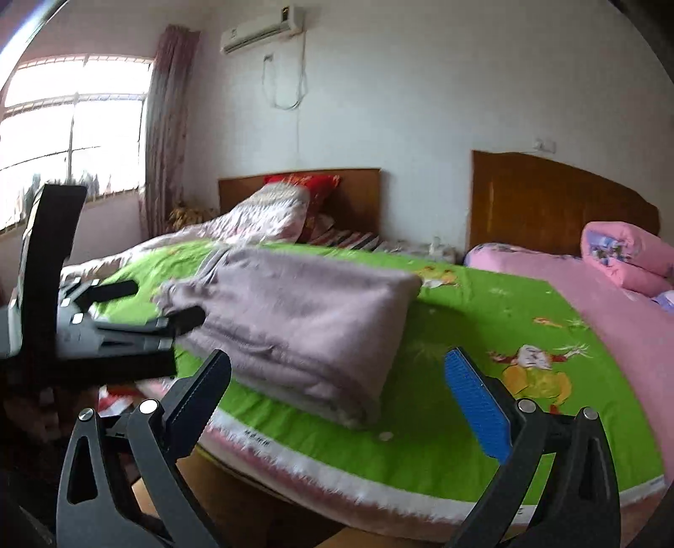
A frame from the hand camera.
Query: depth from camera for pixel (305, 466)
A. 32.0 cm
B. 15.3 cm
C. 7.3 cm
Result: B
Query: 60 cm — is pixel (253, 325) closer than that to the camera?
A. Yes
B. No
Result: A
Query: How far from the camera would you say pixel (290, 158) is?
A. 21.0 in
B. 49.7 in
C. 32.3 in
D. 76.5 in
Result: D
